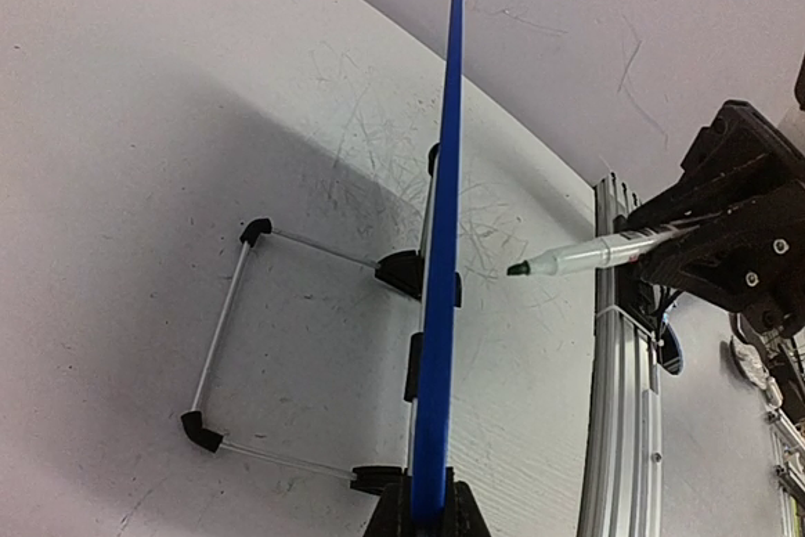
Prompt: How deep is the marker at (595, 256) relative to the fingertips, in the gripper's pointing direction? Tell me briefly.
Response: Still 69 millimetres.

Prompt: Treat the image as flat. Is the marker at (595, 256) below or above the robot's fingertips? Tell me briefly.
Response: The marker at (595, 256) appears above the robot's fingertips in the image.

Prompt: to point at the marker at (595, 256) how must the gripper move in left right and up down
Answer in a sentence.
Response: Move the gripper 52 millimetres to the right and 25 millimetres up.

